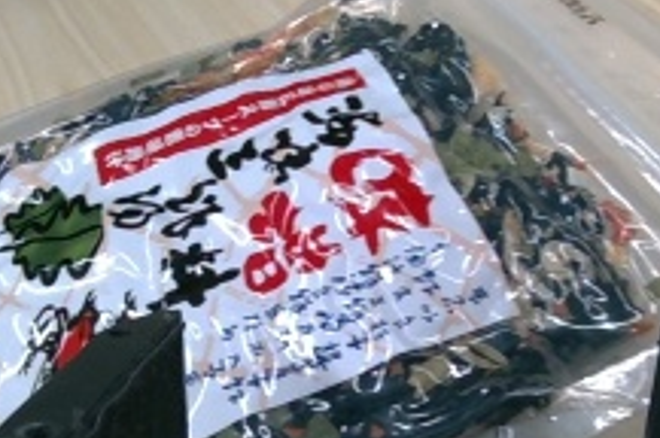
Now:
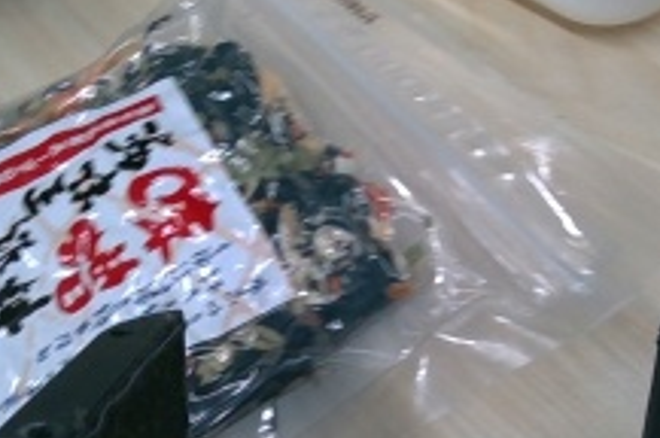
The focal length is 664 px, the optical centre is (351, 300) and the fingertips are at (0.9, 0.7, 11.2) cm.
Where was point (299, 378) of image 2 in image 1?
[530, 408]
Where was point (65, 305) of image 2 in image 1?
[255, 283]
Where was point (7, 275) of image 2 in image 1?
[190, 239]
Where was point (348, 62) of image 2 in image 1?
[571, 65]
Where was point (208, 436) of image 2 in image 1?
out of view
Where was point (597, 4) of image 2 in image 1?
out of view
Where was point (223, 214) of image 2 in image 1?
[439, 210]
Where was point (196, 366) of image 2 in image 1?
[406, 376]
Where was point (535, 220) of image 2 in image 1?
out of view
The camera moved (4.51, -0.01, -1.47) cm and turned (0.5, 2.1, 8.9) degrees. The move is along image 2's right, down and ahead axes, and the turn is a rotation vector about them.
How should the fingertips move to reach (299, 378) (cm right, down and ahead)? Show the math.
Same point in image 1: (530, 408)
Lens distortion: small
Corrected for the turn = (530, 408) rotated by (-0.5, -2.1, -8.9) degrees = (519, 386)
Parallax in x = 519 - 299 = 220 px
Pixels from centre = 519 - 351 = 168 px
Depth = (focal length * move right - pixels from centre * move ahead) / parallax = (664 * 4.51 - 168 * (-1.47)) / 220 = (2994.64 - (-246.96)) / 220 = 3241.6 / 220 = 14.7 cm
Right of the camera = (x - centre x) * depth / focal length = (299 - 351) * 14.7 / 664 = -1.2 cm
Down from the camera = (y - centre y) * depth / focal length = (378 - 300) * 14.7 / 664 = 1.7 cm
Offset = (right, down, depth) - fingertips = (-1.2, 1.7, 14.7) - (0.9, 0.7, 11.2) = (-2.1, 1.0, 3.5) cm
Would the fingertips close on that exact spot? no
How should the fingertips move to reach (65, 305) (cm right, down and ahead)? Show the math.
Same point in image 1: (255, 283)
Lens distortion: small
Corrected for the turn = (255, 283) rotated by (-0.5, -2.1, -8.9) degrees = (229, 306)
Parallax in x = 229 - 65 = 164 px
Pixels from centre = 229 - 351 = -122 px
Depth = (focal length * move right - pixels from centre * move ahead) / parallax = (664 * 4.51 - (-122) * (-1.47)) / 164 = (2994.64 - 179.34) / 164 = 2815.3 / 164 = 17.2 cm
Right of the camera = (x - centre x) * depth / focal length = (65 - 351) * 17.2 / 664 = -7.4 cm
Down from the camera = (y - centre y) * depth / focal length = (305 - 300) * 17.2 / 664 = 0.1 cm
Offset = (right, down, depth) - fingertips = (-7.4, 0.1, 17.2) - (0.9, 0.7, 11.2) = (-8.3, -0.6, 6.0) cm
Would the fingertips close on that exact spot? no
